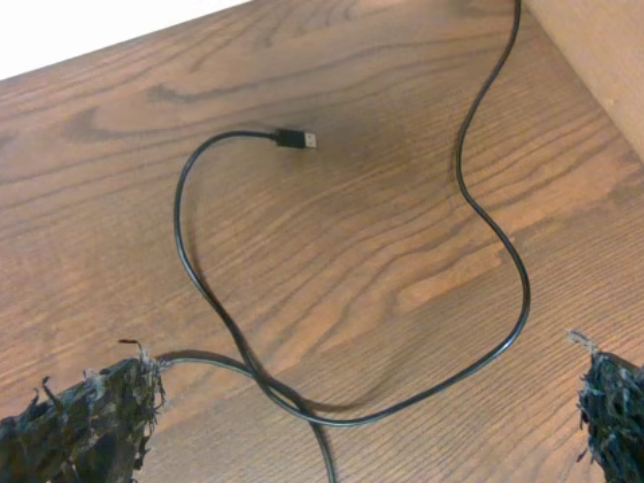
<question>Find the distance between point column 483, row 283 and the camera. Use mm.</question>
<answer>351 mm</answer>
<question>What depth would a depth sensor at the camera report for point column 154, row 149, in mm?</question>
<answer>395 mm</answer>
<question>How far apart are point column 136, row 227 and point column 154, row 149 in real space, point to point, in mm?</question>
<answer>73 mm</answer>
